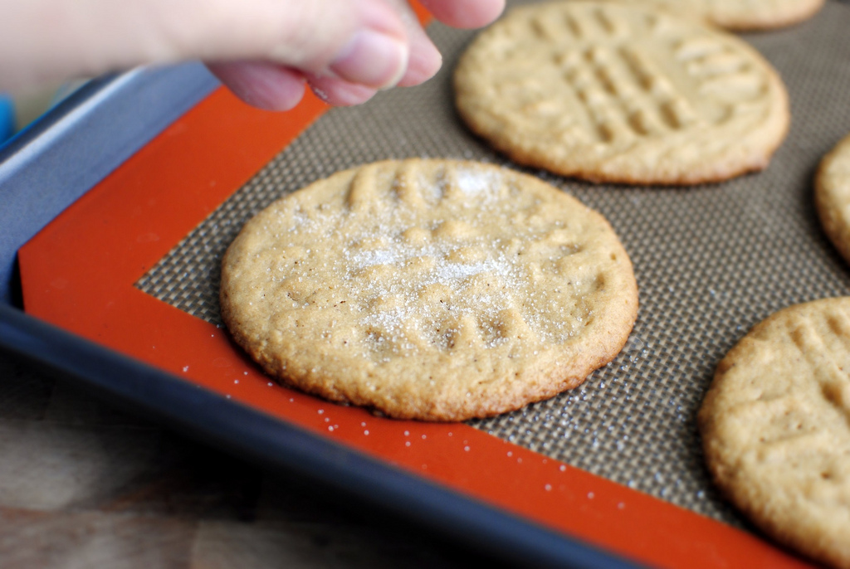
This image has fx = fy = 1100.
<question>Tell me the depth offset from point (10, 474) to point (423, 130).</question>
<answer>The gap is 6.6 centimeters.</answer>
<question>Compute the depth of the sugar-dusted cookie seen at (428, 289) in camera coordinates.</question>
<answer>That's 20.8 centimeters.</answer>
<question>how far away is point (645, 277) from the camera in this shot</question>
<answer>Its depth is about 22.5 centimeters.</answer>
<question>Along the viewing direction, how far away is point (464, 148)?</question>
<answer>Estimated at 25.3 centimeters.</answer>
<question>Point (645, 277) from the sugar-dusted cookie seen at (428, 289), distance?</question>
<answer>The distance is about 4.7 centimeters.</answer>
